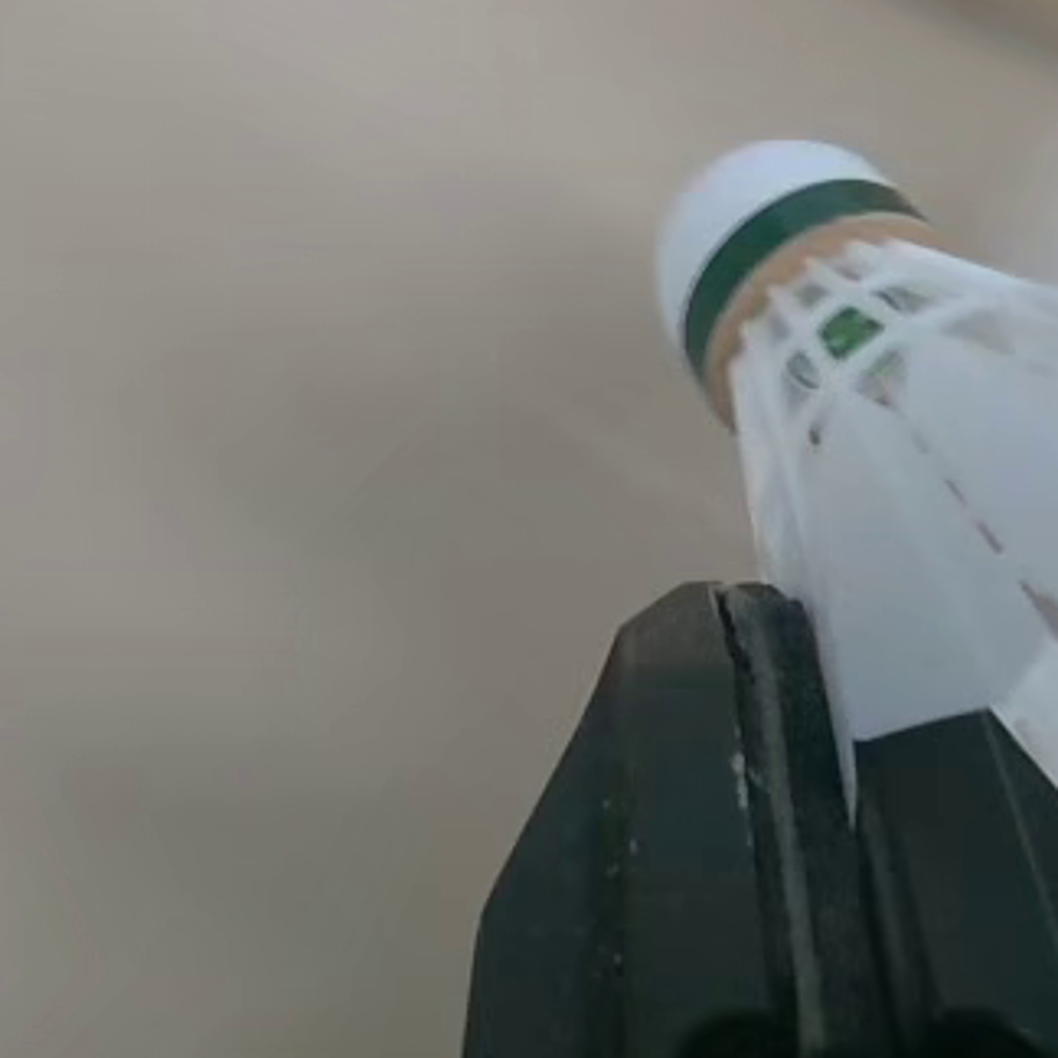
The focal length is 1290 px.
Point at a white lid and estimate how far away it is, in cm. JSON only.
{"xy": [762, 171], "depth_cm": 11.6}
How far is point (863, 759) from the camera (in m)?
0.067
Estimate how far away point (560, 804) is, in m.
0.067
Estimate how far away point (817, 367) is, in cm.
9.8
